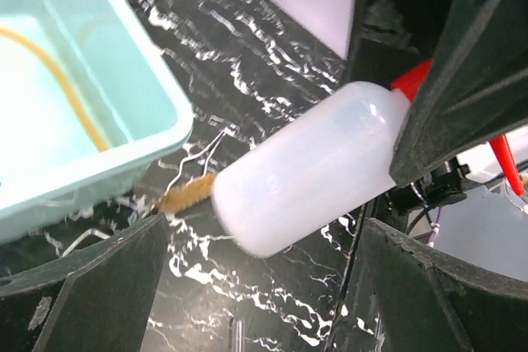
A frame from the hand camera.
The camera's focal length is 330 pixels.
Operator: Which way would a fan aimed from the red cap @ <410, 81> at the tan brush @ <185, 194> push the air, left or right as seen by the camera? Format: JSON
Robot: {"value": "left"}
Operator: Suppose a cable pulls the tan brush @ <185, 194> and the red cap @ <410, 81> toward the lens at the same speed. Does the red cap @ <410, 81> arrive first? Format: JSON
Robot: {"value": "yes"}
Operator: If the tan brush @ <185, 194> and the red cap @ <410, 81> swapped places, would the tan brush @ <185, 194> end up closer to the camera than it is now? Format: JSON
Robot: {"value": "yes"}
